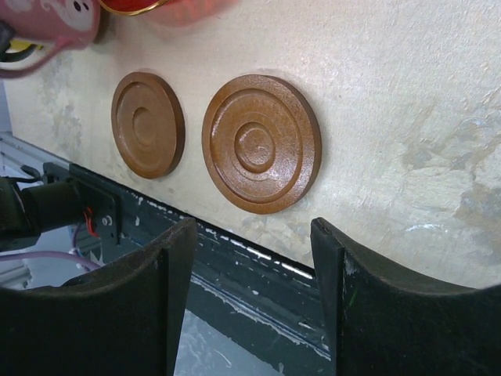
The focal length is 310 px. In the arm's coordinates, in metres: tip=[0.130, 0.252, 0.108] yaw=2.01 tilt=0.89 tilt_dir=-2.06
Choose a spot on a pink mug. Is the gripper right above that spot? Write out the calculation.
Pink mug: pixel (65, 23)
Where the gripper would land: (333, 190)
Error right in the picture: about -0.251 m
Error up in the picture: about 0.142 m
Picture right, in the arm's axes = (cos(yaw), sin(yaw)) = (cos(2.01), sin(2.01)) = (-0.425, 0.905)
Picture up, in the arm's axes = (-sin(yaw), cos(yaw)) = (-0.905, -0.425)
Move = error right * picture right + error up * picture up = -0.251 * (-0.425, 0.905) + 0.142 * (-0.905, -0.425) = (-0.022, -0.288) m
Target = tip + move = (0.130, 0.252) + (-0.022, -0.288) = (0.108, -0.036) m
Length of the move = sqrt((-0.022)^2 + (-0.288)^2) = 0.289 m
Lined up (within 0.02 m)? 0.289 >= 0.02, so no
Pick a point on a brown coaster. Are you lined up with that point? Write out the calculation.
Brown coaster: pixel (261, 144)
Where the gripper would land: (333, 190)
Error right in the picture: about -0.058 m
Error up in the picture: about 0.032 m
Picture right, in the arm's axes = (cos(yaw), sin(yaw)) = (cos(2.01), sin(2.01)) = (-0.425, 0.905)
Picture up, in the arm's axes = (-sin(yaw), cos(yaw)) = (-0.905, -0.425)
Move = error right * picture right + error up * picture up = -0.058 * (-0.425, 0.905) + 0.032 * (-0.905, -0.425) = (-0.004, -0.066) m
Target = tip + move = (0.130, 0.252) + (-0.004, -0.066) = (0.126, 0.186) m
Length of the move = sqrt((-0.004)^2 + (-0.066)^2) = 0.066 m
Lined up (within 0.02 m)? 0.066 >= 0.02, so no
